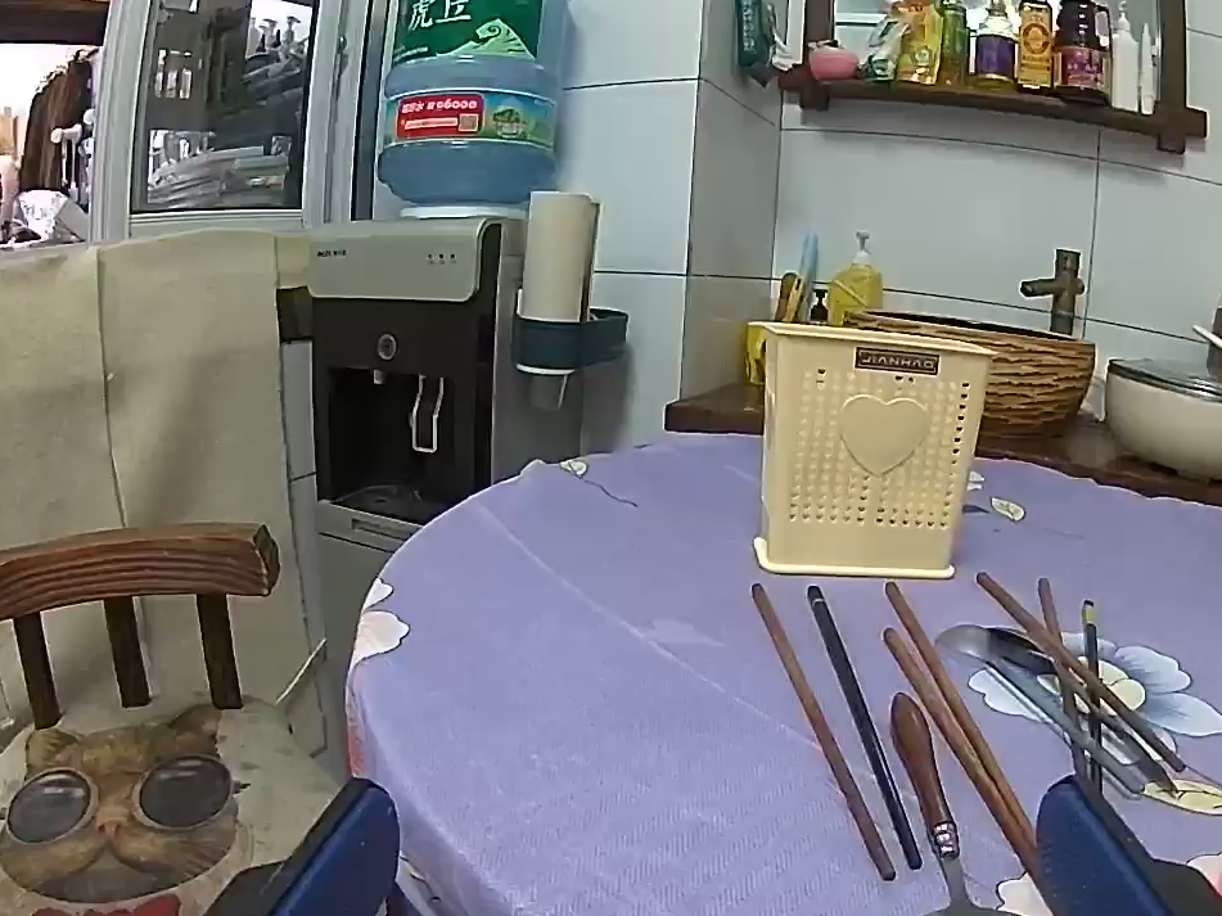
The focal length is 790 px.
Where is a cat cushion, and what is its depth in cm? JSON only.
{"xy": [103, 829], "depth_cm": 33.6}
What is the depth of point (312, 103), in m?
0.94
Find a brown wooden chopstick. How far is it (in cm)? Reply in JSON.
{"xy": [852, 794], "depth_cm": 29.0}
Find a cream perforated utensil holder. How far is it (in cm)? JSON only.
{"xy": [874, 418], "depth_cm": 47.5}
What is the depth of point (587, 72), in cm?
103.6
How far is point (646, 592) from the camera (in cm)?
46.3
